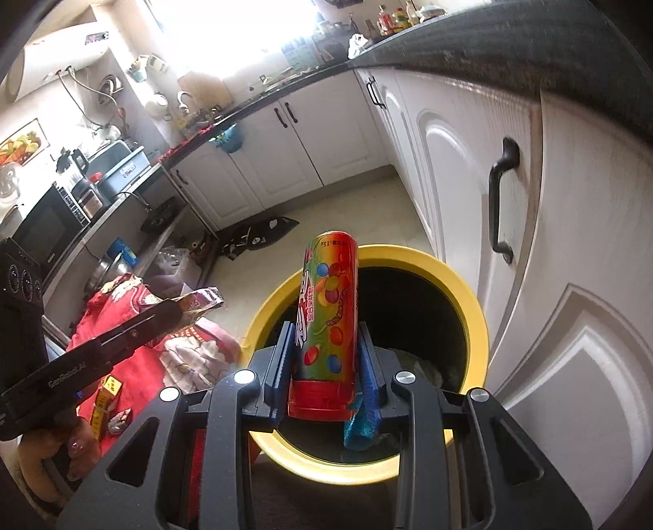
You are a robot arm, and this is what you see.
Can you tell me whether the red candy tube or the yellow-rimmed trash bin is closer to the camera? The red candy tube
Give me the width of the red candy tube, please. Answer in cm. 2.8 cm
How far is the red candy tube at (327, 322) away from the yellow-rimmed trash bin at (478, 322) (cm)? 16.4 cm
